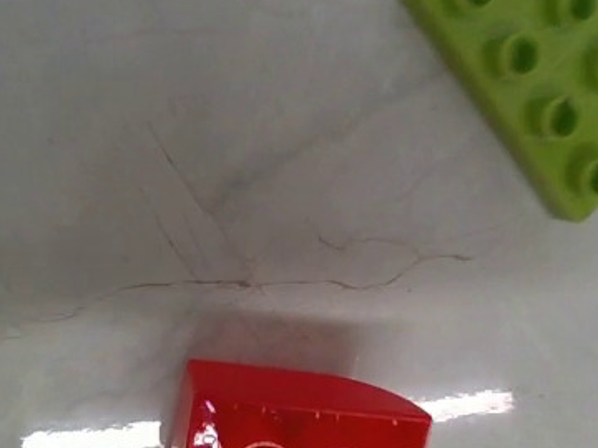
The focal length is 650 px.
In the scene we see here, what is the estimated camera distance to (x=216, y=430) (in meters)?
0.12

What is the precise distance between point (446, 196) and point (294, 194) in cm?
3.5

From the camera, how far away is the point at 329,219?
0.14 meters

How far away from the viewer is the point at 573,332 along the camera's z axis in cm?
16.0

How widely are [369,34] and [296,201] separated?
38 millimetres

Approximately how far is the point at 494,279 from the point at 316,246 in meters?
0.04

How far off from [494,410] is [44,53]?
128 millimetres

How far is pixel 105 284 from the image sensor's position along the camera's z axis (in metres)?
0.13

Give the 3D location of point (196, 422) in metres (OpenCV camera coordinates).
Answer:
(-0.019, 0.036, 0.117)

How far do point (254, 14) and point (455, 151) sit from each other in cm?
5.2

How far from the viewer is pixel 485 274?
0.15m

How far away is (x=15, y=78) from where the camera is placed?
0.12 m

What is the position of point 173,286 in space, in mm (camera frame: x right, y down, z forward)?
(-26, 13, 135)

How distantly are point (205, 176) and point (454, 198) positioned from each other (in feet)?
0.18

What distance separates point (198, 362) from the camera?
0.448 feet

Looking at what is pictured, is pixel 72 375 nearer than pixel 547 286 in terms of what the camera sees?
Yes

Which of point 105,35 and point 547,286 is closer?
point 105,35

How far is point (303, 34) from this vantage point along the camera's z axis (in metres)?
0.13

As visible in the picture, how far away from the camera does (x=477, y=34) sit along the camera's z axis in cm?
13.4

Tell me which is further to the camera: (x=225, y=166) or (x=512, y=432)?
(x=512, y=432)

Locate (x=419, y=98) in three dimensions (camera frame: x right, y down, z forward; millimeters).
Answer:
(26, -27, 142)
